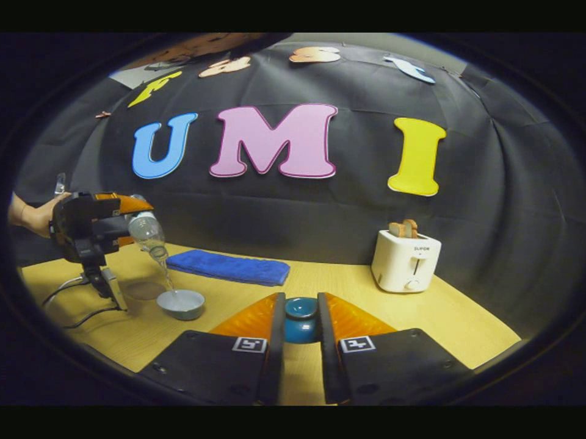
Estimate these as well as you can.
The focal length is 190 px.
The image puts the lid at pixel (301, 320) at a depth of 11 centimeters.
In this image, the depth of pixel (439, 288) is roughly 34 centimeters.
The depth of pixel (324, 111) is 44 centimeters.
